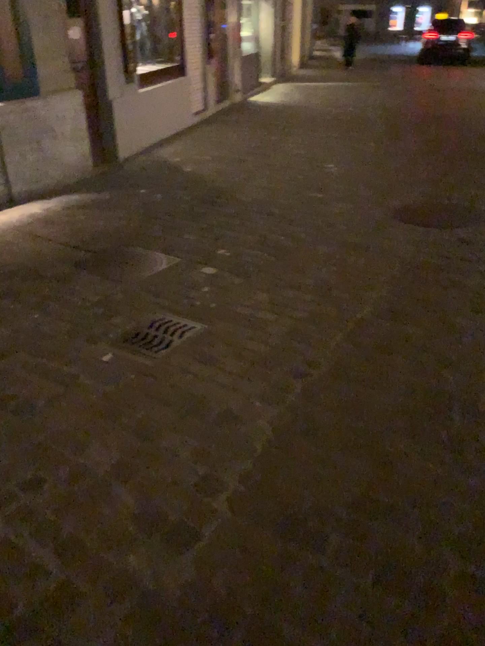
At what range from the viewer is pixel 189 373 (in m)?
2.37

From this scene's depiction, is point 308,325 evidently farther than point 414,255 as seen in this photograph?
No

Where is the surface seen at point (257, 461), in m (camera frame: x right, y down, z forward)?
(0.06, 0.50, 1.86)

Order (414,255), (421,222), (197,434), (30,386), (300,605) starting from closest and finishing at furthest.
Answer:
(300,605) < (197,434) < (30,386) < (414,255) < (421,222)

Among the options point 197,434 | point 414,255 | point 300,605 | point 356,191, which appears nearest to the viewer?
point 300,605

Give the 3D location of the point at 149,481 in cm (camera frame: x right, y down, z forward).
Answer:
(-30, 54, 177)

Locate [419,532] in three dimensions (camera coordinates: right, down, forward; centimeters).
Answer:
(52, 63, 158)

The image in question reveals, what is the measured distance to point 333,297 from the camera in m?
3.02

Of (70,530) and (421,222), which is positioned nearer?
(70,530)

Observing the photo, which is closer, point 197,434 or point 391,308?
point 197,434

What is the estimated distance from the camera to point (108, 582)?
1.44m

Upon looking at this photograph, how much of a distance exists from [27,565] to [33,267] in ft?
7.48

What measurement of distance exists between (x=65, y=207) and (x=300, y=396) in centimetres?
311

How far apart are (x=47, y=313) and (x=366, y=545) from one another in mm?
2040

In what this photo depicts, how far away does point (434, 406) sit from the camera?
6.93ft

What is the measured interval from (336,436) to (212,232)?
2.38 metres

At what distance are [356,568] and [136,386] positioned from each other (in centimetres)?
117

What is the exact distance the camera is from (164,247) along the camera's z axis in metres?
3.75

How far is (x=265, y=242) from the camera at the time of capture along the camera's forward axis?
3848mm

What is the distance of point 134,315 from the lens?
288 cm

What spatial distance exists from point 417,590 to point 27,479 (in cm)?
124

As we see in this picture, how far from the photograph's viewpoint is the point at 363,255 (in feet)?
11.8

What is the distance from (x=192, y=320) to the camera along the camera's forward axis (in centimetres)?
281
